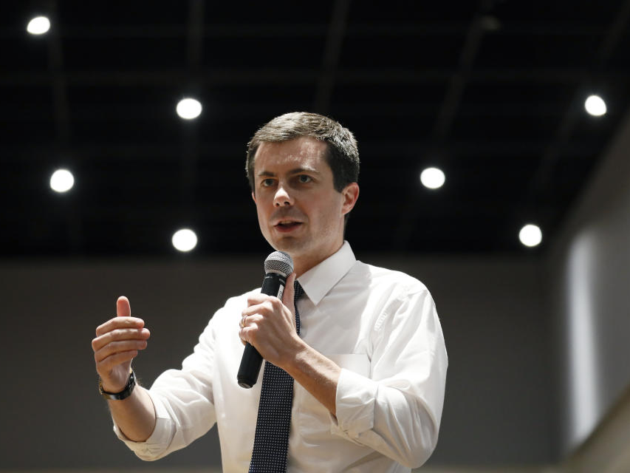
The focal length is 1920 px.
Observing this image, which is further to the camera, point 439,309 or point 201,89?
point 439,309

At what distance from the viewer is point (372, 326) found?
4711 mm

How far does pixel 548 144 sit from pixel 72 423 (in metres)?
6.76

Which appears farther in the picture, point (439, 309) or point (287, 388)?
point (439, 309)

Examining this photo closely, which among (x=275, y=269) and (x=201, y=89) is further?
(x=201, y=89)

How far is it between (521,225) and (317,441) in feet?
57.6

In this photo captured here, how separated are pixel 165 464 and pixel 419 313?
1768cm

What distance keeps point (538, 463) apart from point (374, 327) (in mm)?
18232

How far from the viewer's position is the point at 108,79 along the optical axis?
55.8ft

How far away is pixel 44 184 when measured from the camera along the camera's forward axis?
20162 millimetres

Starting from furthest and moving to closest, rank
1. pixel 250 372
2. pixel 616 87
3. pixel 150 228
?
1. pixel 150 228
2. pixel 616 87
3. pixel 250 372

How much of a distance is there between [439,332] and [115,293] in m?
18.7

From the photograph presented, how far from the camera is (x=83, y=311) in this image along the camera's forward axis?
75.6 feet

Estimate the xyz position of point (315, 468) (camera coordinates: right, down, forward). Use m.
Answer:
(0.00, 0.53, 4.41)

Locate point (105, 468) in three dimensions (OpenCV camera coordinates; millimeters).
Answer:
(-2366, 2630, 21710)

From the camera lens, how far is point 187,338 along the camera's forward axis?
2299 centimetres

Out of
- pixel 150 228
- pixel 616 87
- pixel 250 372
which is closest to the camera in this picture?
pixel 250 372

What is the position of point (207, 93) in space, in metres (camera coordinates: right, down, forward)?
(-0.98, -1.30, 17.50)

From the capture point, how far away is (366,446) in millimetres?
4434

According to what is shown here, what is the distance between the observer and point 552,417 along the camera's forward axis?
22729 mm

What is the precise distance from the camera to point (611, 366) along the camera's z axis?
704 inches

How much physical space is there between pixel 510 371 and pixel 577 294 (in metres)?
2.90

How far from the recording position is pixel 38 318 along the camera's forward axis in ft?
75.4
